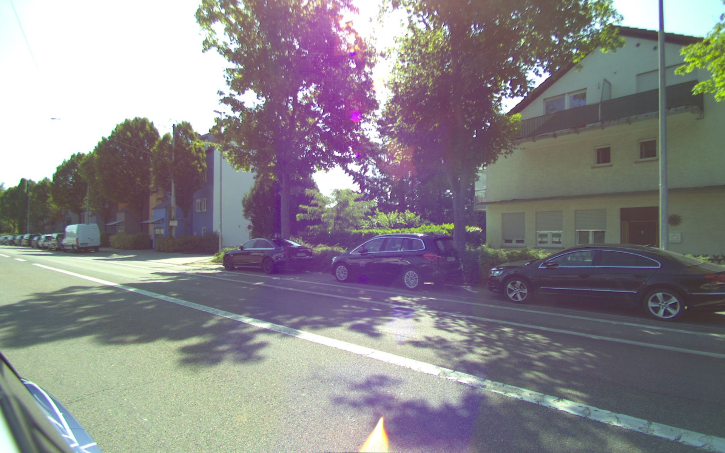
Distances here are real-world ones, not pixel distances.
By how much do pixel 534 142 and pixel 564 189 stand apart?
2.57 m

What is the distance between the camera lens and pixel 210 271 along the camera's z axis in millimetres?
16951

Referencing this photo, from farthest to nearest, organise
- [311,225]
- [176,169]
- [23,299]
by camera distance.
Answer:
1. [176,169]
2. [311,225]
3. [23,299]

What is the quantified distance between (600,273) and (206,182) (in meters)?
34.4

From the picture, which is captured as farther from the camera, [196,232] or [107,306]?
[196,232]

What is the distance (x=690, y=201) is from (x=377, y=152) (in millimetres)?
25299

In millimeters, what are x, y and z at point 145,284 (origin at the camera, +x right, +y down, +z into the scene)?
(-6165, 1691, 10987)

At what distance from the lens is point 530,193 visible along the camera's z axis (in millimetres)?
18910

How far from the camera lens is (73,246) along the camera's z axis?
3504cm

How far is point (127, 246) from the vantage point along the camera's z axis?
37364mm

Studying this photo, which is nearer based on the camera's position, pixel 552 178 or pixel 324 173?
pixel 552 178

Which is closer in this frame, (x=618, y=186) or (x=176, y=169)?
(x=618, y=186)

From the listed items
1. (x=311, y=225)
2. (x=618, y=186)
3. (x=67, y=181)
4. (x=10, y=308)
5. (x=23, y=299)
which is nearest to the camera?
(x=10, y=308)

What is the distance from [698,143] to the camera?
1415cm

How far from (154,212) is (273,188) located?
18.5 m

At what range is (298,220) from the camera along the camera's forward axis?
2275cm

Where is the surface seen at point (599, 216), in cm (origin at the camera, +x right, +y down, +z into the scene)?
(1071, -40, 1667)

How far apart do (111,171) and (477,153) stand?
122 feet

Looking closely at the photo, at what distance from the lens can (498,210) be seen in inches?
795

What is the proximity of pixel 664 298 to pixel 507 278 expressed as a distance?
9.65 ft

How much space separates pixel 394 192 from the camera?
3572cm

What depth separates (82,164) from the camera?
52994 mm

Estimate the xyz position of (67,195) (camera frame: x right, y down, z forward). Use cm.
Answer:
(-3933, -389, 5128)
